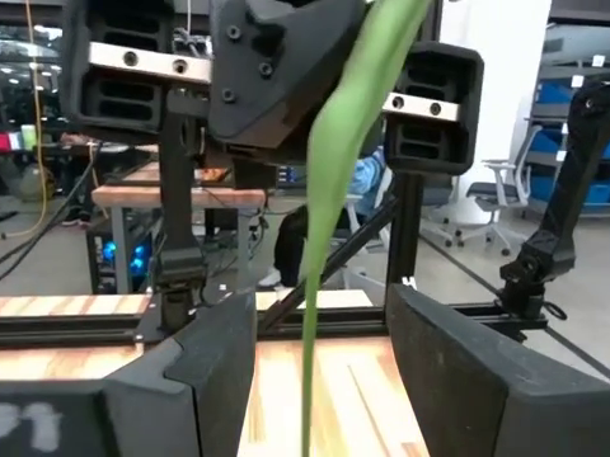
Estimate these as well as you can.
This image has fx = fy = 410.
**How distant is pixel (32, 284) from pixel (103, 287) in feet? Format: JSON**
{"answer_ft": 2.1}

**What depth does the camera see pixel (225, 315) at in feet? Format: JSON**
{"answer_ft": 0.3}

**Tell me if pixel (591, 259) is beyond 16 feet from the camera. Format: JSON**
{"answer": false}

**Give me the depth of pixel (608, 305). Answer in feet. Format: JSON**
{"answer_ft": 9.2}

